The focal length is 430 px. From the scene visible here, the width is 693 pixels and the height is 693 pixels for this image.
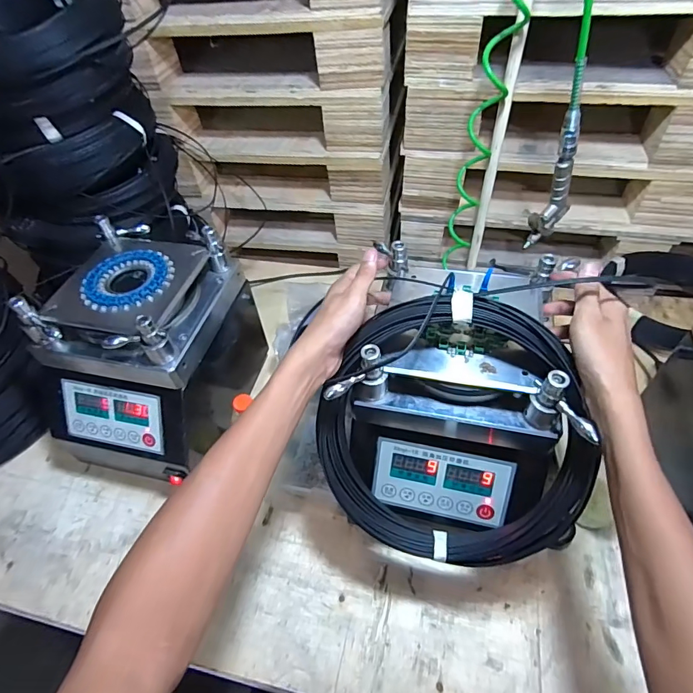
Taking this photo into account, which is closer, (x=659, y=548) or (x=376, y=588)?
(x=659, y=548)

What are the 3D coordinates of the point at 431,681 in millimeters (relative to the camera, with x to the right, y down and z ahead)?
(98, 387, 499)

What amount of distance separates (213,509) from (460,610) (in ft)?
1.249

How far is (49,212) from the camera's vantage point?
71.6 centimetres

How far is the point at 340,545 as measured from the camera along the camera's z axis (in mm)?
603

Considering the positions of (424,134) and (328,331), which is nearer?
(328,331)

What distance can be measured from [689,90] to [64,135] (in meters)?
0.994

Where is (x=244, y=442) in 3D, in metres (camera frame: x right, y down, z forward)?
(-0.086, 0.081, 0.367)

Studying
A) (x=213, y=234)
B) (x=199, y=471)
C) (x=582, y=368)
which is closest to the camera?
(x=199, y=471)

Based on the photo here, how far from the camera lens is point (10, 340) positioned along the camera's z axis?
0.640 m

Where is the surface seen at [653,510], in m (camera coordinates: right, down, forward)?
(0.226, 0.120, 0.318)

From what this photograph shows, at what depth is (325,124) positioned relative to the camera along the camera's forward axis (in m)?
0.863

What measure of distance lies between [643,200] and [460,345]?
639 mm

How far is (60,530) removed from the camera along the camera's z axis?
2.107 ft

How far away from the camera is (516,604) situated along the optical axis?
54.1 cm

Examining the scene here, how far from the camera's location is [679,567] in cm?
29.7

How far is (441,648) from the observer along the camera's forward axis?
0.518m

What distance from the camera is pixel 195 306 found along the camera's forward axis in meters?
0.597

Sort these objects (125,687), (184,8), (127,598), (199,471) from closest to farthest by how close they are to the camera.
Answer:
(125,687) → (127,598) → (199,471) → (184,8)

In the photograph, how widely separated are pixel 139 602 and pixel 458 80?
2.801 ft

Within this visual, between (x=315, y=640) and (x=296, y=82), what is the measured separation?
95.1 centimetres

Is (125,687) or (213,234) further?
(213,234)

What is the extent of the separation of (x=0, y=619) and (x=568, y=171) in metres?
1.803
